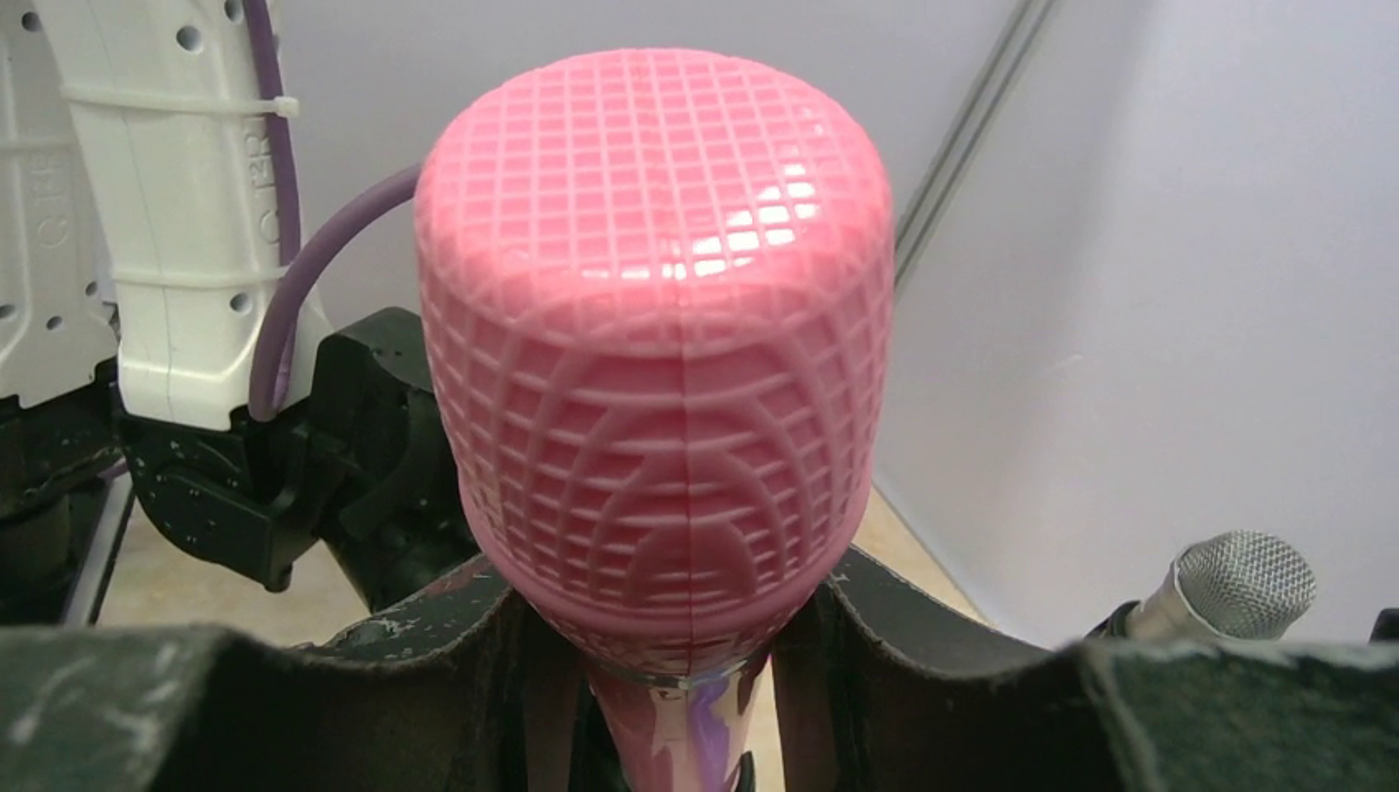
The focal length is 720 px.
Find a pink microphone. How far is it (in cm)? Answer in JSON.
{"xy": [657, 218], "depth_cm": 5.8}
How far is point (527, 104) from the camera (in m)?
0.068
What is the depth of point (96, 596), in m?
0.400
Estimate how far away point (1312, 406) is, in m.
0.537
